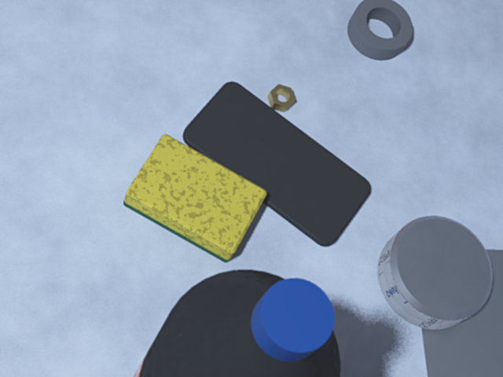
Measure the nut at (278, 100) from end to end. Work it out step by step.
True size ≈ 2.4 cm
Opposite edges: (271, 107), (291, 88)
Size in pixels = √((291 - 271)² + (107 - 88)²) = 28 px
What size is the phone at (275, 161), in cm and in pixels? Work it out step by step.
True size ≈ 14.9 cm
Opposite edges: (203, 107), (351, 218)
Size in pixels = √((351 - 203)² + (218 - 107)²) = 185 px
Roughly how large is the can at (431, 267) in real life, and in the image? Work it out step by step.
True size ≈ 8.3 cm
Opposite edges: (403, 226), (465, 318)
Size in pixels = √((465 - 403)² + (318 - 226)²) = 111 px
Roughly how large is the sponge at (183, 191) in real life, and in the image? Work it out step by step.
True size ≈ 9.2 cm
Opposite edges: (141, 167), (248, 228)
Size in pixels = √((248 - 141)² + (228 - 167)²) = 123 px
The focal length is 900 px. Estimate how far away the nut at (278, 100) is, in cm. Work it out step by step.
Distance = focal length · true size / size in pixels = 900 · 2.4 / 28 = 77.1 cm
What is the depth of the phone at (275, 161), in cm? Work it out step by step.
Distance = focal length · true size / size in pixels = 900 · 14.9 / 185 = 72.5 cm
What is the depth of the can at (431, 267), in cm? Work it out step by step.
Distance = focal length · true size / size in pixels = 900 · 8.3 / 111 = 67.3 cm
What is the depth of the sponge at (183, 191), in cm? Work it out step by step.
Distance = focal length · true size / size in pixels = 900 · 9.2 / 123 = 67.3 cm
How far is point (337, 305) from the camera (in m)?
0.694
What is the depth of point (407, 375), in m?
0.685
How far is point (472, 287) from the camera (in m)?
0.688
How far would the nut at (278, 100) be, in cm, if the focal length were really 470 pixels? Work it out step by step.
Distance = focal length · true size / size in pixels = 470 · 2.4 / 28 = 40.3 cm
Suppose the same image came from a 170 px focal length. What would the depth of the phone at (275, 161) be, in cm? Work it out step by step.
Distance = focal length · true size / size in pixels = 170 · 14.9 / 185 = 13.7 cm
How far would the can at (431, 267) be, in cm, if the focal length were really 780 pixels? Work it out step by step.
Distance = focal length · true size / size in pixels = 780 · 8.3 / 111 = 58.3 cm
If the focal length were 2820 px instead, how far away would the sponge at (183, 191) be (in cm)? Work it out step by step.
Distance = focal length · true size / size in pixels = 2820 · 9.2 / 123 = 210.9 cm
